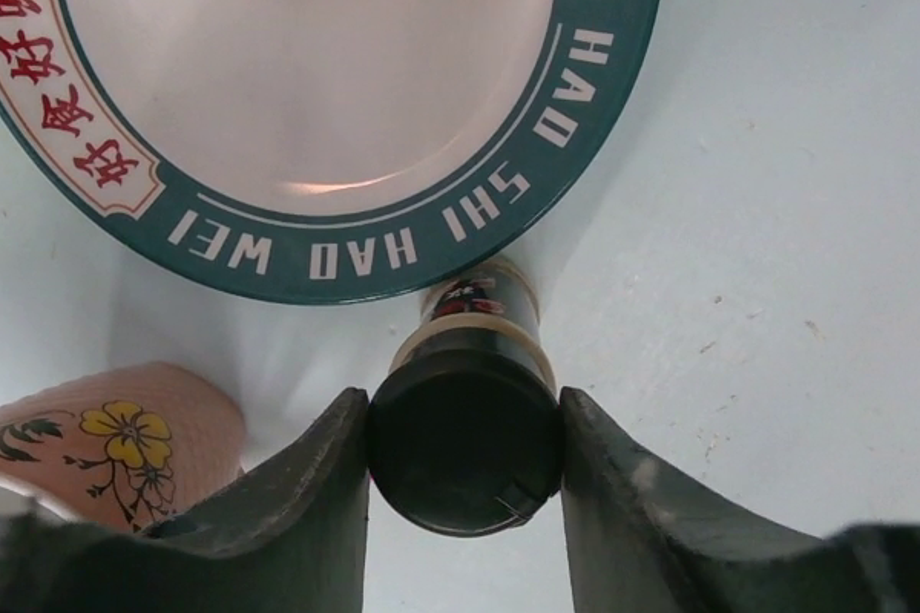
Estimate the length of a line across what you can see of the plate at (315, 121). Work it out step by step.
Actual span ~ 17.6 cm
Edge pixels: (11, 130), (609, 130)
Span in the image = 609 - 11 = 598 px
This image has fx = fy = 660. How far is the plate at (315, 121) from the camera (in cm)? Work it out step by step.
Depth = focal length * actual span / span in the image = 660 * 17.6 / 598 = 19.4 cm
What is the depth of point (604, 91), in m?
0.190
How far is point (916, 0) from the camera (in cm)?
20.0
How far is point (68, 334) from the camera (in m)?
0.236
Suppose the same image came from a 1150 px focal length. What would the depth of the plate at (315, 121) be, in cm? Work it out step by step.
Depth = focal length * actual span / span in the image = 1150 * 17.6 / 598 = 33.8 cm
